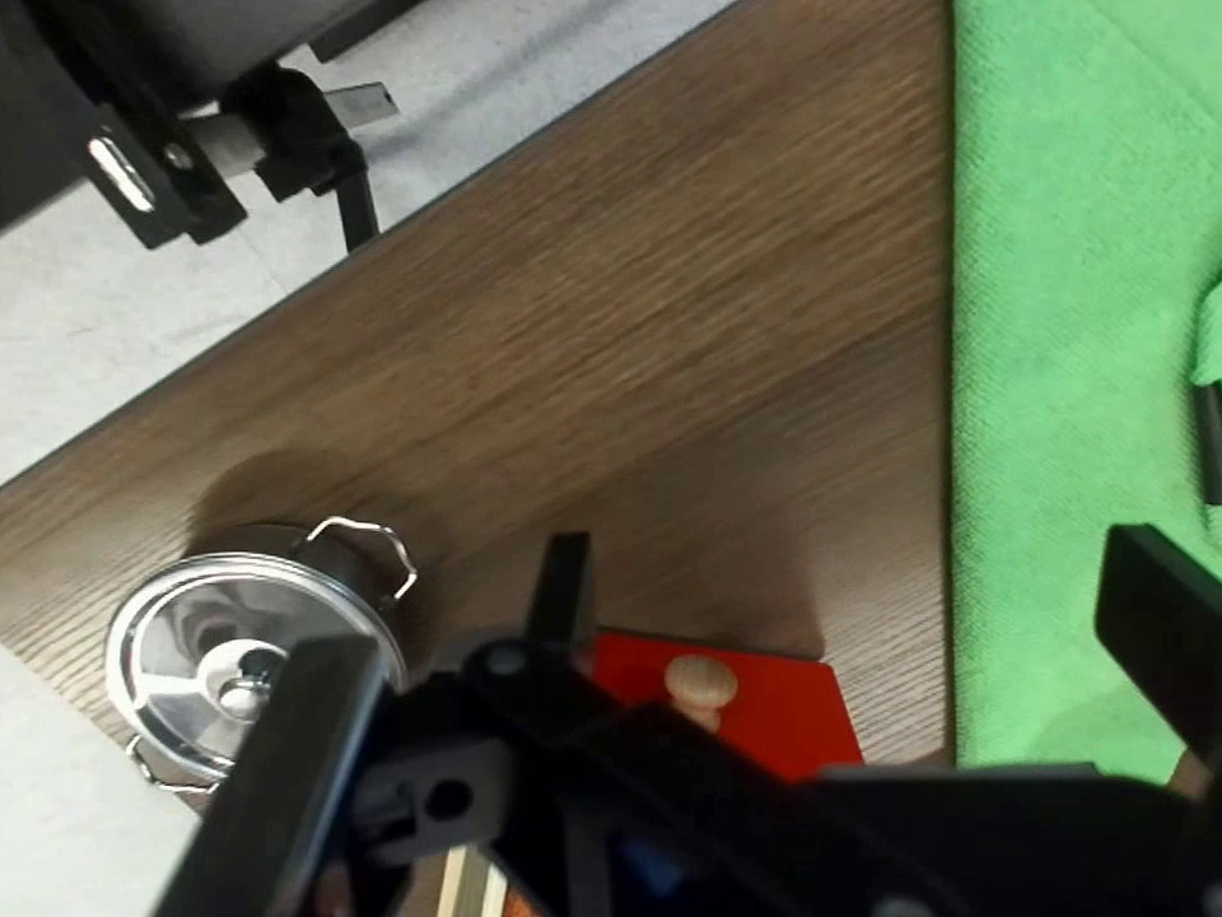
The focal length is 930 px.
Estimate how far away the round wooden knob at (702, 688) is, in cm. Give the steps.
True size ≈ 2.5 cm
Endpoints: (667, 667), (727, 703)
Apparent size = √((727 - 667)² + (703 - 667)²) = 70 px
Depth = focal length × true size / apparent size = 930 × 2.5 / 70 = 33.2 cm
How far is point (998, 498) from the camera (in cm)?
31.9
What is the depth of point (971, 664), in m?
0.345
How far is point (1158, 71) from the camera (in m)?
0.271
